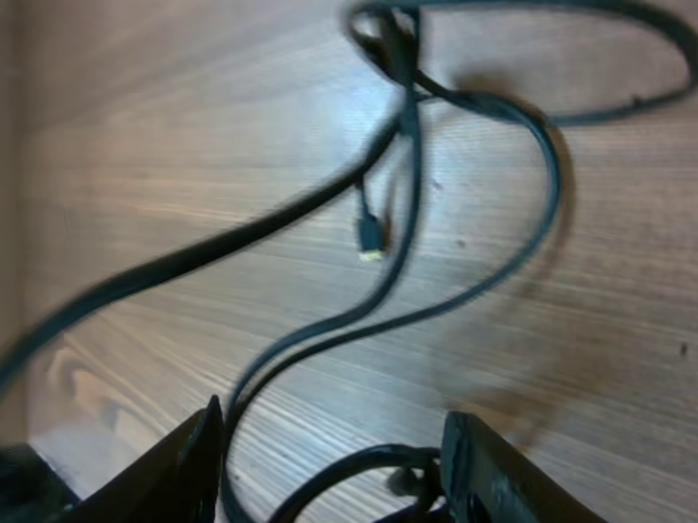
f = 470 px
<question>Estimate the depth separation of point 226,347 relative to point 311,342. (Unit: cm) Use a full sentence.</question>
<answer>The depth offset of point 226,347 relative to point 311,342 is 6.6 cm.</answer>
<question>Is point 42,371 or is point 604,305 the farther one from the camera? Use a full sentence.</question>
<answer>Of point 42,371 and point 604,305, the more remote from the camera is point 42,371.</answer>
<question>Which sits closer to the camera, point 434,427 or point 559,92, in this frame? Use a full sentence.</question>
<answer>Of point 434,427 and point 559,92, the lower depth value goes to point 559,92.</answer>
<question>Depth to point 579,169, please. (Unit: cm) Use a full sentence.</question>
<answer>Seen from the camera, point 579,169 lies at a depth of 22.3 cm.</answer>
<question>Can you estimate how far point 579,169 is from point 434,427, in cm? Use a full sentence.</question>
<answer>A straight line from point 434,427 to point 579,169 would be 16.5 cm long.</answer>
